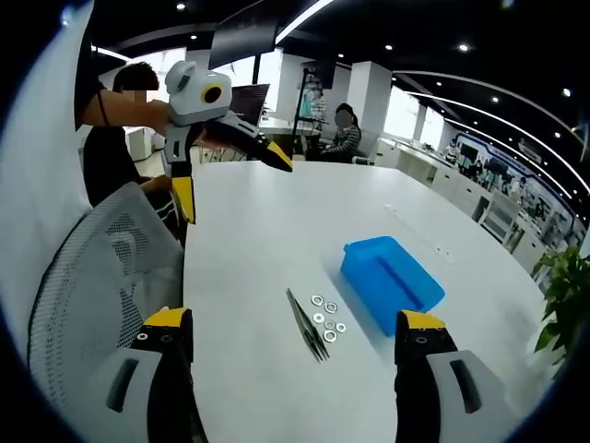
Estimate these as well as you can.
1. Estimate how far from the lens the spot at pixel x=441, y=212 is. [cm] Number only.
66.1
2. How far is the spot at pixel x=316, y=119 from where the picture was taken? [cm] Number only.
186.7
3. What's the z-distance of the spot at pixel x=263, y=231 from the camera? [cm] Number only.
40.3
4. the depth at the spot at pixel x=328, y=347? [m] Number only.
0.214
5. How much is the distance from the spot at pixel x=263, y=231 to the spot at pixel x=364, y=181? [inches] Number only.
22.3
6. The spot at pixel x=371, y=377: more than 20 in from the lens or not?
nope
